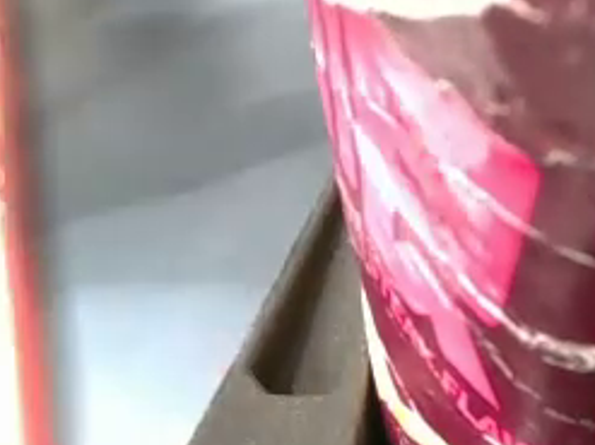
Prompt: What depth does the camera see the point at (215, 362) at? (Unit: mm)
Response: Somewhere near 236 mm.

Prompt: Nearer to camera: the point at (138, 366), or the point at (107, 99)?
Response: the point at (138, 366)

Prompt: Depth of the point at (193, 376) from the viewer? (Unit: mm)
Response: Approximately 234 mm.

Prompt: Find the distance between the point at (263, 239) and the camera. (Unit: mm)
Response: Maybe 256 mm.

Prompt: How far into the scene is the point at (13, 436), counting from the camera? (Unit: mm)
Response: The point at (13, 436) sits about 241 mm away.

Prompt: Say the depth of the point at (121, 359). (Unit: mm)
Response: Approximately 241 mm.

